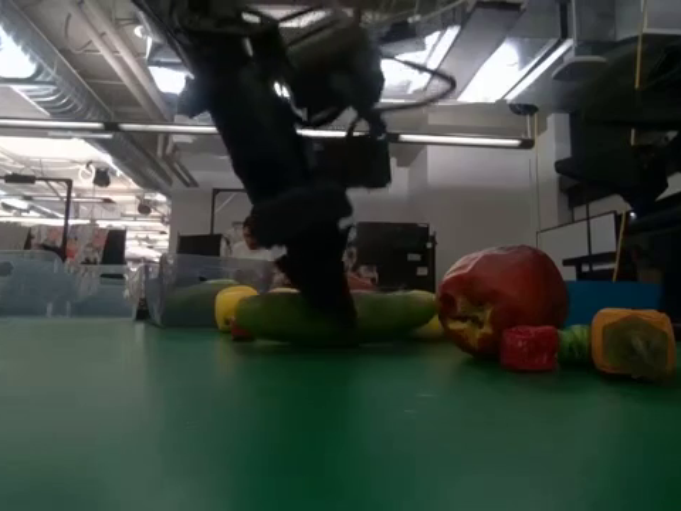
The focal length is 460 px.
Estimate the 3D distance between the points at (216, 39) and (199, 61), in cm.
2.2
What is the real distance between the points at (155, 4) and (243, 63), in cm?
7.6
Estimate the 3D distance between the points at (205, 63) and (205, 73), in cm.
1.7
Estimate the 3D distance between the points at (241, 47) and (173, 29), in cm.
5.1
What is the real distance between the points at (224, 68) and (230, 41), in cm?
2.2
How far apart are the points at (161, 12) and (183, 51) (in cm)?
3.3
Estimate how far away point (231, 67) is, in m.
0.366
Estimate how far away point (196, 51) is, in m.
0.342
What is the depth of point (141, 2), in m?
0.366
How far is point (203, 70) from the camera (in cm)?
36.4
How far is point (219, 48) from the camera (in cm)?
34.7
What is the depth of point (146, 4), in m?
0.358
